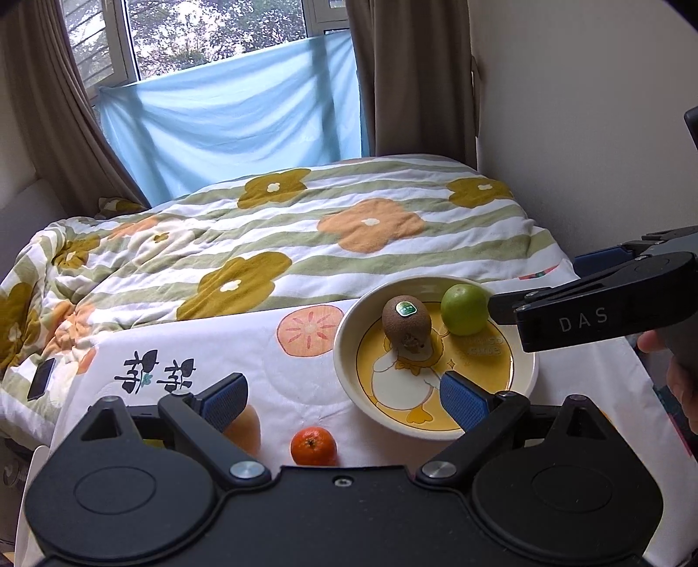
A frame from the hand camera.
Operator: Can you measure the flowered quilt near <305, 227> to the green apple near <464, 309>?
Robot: about 26.7 inches
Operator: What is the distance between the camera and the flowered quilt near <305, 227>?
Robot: about 35.9 inches
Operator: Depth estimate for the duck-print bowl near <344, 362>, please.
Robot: about 11.9 inches
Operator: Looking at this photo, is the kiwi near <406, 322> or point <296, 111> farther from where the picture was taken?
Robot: point <296, 111>
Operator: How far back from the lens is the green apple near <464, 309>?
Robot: about 12.4 inches
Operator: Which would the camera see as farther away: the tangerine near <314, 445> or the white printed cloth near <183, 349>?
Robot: the white printed cloth
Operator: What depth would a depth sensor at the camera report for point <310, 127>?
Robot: about 55.7 inches
